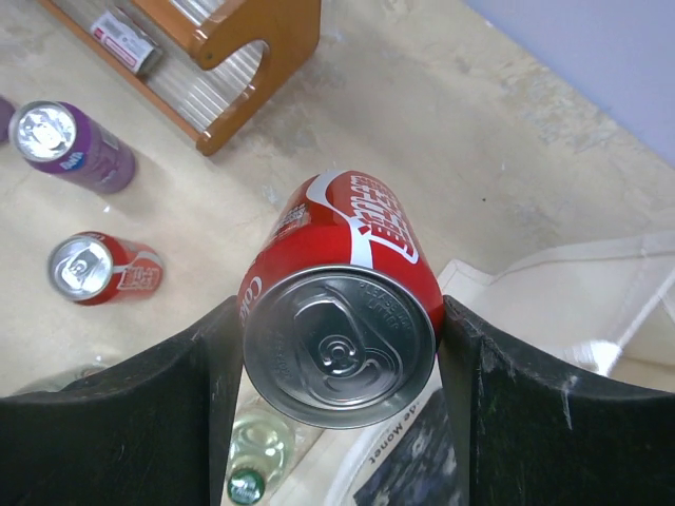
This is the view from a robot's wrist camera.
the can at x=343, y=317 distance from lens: 5 inches
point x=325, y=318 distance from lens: 5 inches
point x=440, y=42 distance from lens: 20 inches
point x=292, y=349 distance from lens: 5 inches
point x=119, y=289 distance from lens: 14 inches
